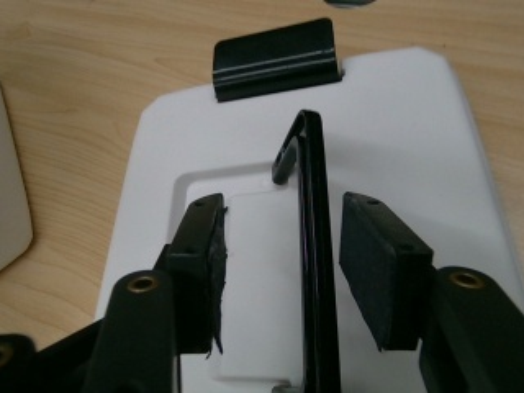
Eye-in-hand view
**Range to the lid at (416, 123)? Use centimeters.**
16.5 centimeters.

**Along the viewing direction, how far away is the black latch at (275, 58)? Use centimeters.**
18.4 centimeters.

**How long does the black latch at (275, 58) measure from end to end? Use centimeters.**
6.4 centimeters.

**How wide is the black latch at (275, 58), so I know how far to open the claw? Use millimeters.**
33 millimeters.

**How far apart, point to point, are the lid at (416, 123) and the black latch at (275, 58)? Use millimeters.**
77 millimeters.

